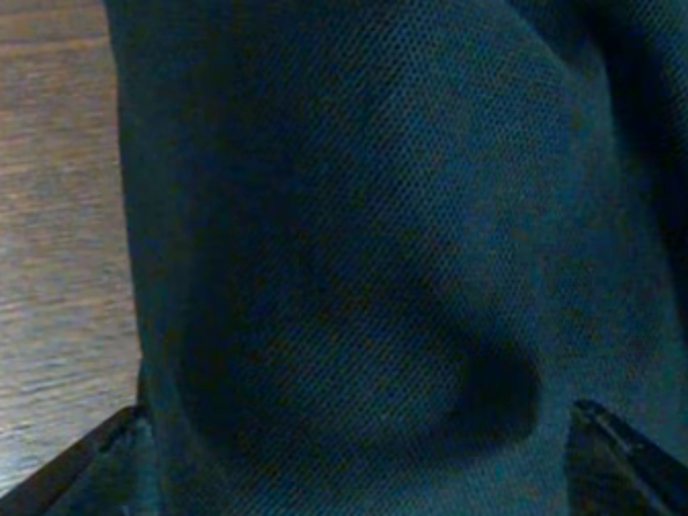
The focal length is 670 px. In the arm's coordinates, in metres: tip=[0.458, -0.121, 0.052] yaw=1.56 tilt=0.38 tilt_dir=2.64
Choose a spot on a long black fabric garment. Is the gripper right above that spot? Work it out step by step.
Long black fabric garment: pixel (572, 158)
Spot straight below the gripper: (350, 415)
Offset right in the image: about 0.048 m
Offset up in the image: about 0.039 m
Image right, in the arm's axes = (cos(yaw), sin(yaw)) = (cos(1.56), sin(1.56)) = (0.011, 1.000)
Image up, in the arm's axes = (-sin(yaw), cos(yaw)) = (-1.000, 0.011)
Move = offset right * image right + offset up * image up = 0.048 * (0.011, 1.000) + 0.039 * (-1.000, 0.011) = (-0.038, 0.048) m
New position = tip + move = (0.458, -0.121) + (-0.038, 0.048) = (0.420, -0.073) m
Distance to move = sqrt((-0.038)^2 + 0.048^2) = 0.061 m
Lined up (within 0.02 m)? 0.061 >= 0.02, so no
